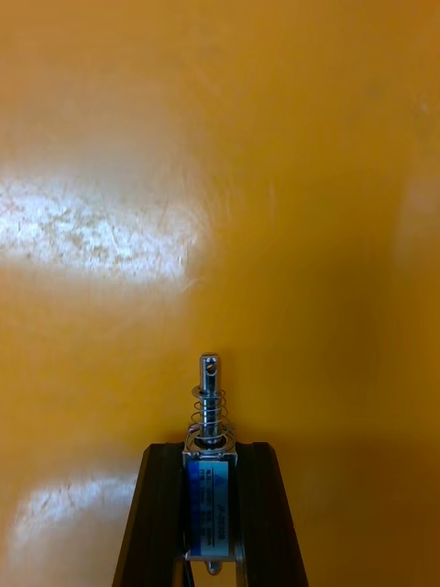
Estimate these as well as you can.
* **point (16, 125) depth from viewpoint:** 3.9 inches.
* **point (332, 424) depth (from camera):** 4.3 inches.
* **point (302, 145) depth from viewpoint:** 4.0 inches.
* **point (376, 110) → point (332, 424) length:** 3.7 inches.
